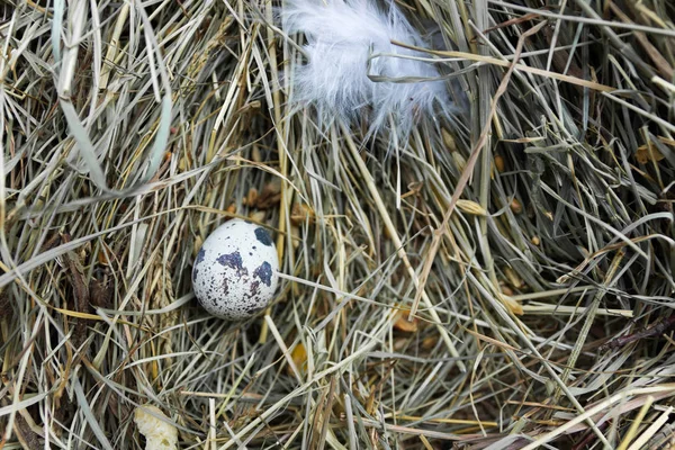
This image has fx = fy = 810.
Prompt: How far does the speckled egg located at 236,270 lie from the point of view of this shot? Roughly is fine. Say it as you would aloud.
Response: twenty-five centimetres

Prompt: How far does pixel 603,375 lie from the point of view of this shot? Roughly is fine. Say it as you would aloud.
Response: twenty-five centimetres

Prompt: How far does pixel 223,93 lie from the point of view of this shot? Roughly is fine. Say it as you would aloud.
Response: twenty-six centimetres

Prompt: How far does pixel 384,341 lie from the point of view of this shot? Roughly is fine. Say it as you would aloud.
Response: twenty-seven centimetres

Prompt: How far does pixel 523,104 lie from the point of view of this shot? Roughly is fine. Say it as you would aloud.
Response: twenty-six centimetres

